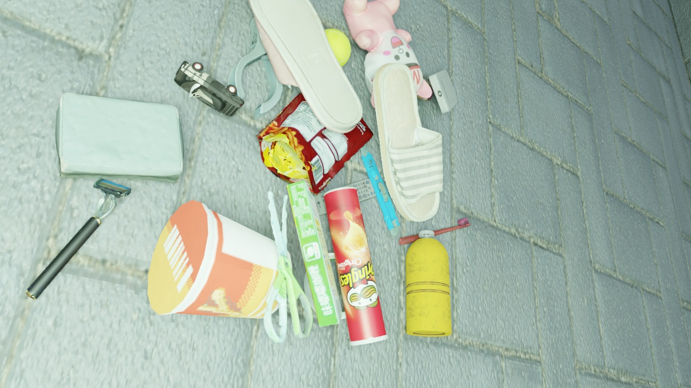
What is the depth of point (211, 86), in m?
0.641
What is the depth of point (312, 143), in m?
0.719
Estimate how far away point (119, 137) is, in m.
0.538
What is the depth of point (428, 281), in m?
0.757
